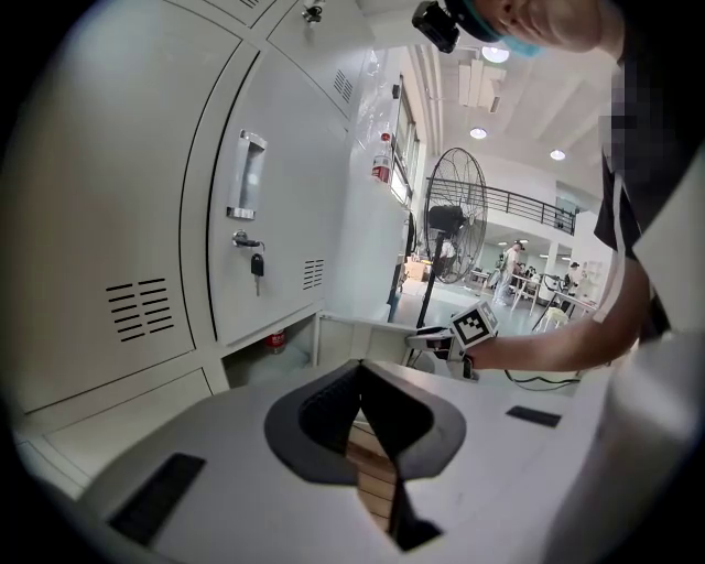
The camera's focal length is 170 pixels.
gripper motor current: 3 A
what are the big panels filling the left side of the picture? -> they're the doors of a light grey metal locker.
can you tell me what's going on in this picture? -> a fisheye view from a gripper shows light metal lockers up close, with a person leaning in on the right and a big bright room with other people behind.
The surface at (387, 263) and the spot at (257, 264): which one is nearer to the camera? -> the spot at (257, 264)
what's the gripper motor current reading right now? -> 3 A
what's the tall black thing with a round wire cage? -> it's a standing fan.
